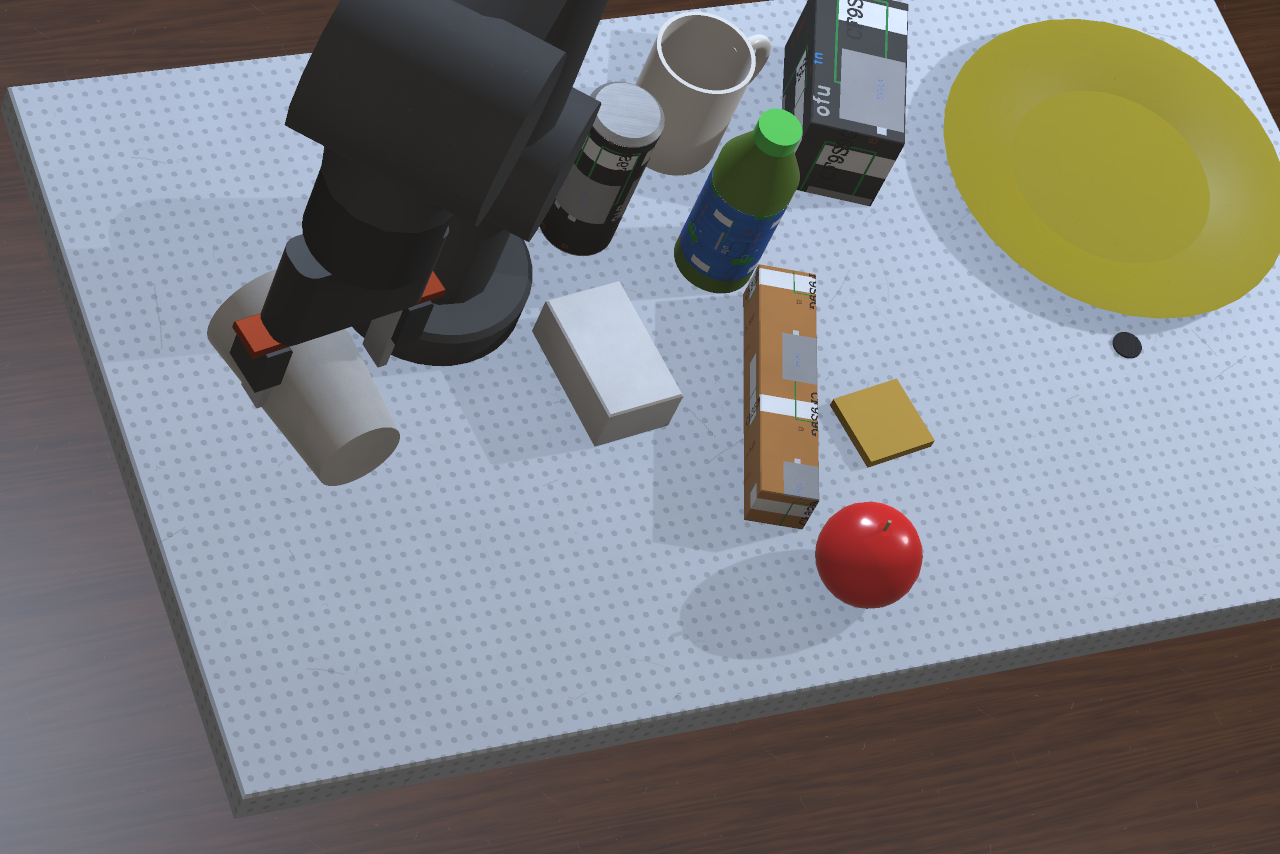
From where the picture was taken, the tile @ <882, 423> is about 2.79 meters away.
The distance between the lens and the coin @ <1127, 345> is 2.89 meters.
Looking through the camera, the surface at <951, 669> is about 2.72 meters away.
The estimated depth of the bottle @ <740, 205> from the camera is 2.74 meters.
